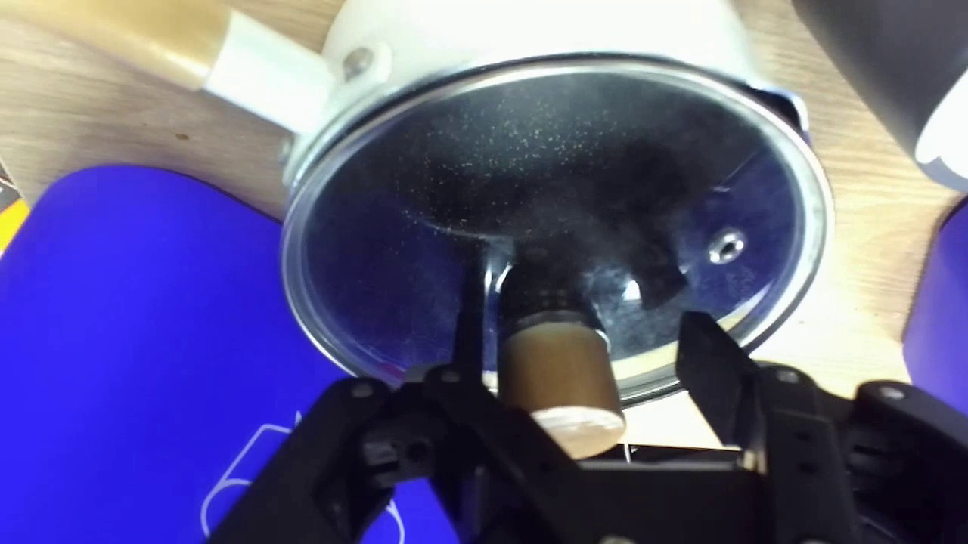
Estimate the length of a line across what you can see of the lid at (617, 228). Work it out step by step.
Actual span ≈ 14.6 cm
Edges: (293, 202), (823, 246)
Span in pixels = sqrt((823 - 293)^2 + (246 - 202)^2) = 532 px
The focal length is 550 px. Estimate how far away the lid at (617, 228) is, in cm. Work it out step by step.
Depth = focal length * actual span / span in pixels = 550 * 14.6 / 532 = 15.1 cm
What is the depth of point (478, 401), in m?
0.110
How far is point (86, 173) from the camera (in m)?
0.236
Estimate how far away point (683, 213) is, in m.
0.153
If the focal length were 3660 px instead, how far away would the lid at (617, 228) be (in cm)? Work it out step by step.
Depth = focal length * actual span / span in pixels = 3660 * 14.6 / 532 = 100.4 cm
